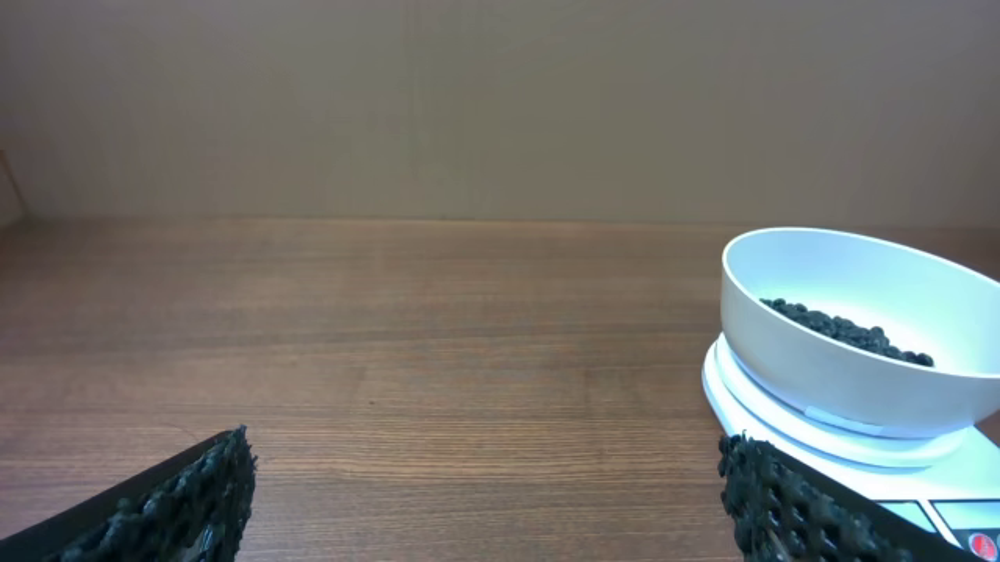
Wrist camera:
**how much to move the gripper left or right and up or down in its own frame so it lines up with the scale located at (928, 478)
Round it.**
To center the scale located at (928, 478) on the tool axis, the gripper moves 23cm right and 14cm down.

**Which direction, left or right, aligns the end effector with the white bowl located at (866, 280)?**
Right, judging by the image.

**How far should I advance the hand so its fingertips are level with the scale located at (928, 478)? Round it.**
It's 13cm.

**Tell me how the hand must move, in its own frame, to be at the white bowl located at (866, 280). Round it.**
The gripper should go 26cm right, 9cm down and 26cm forward.

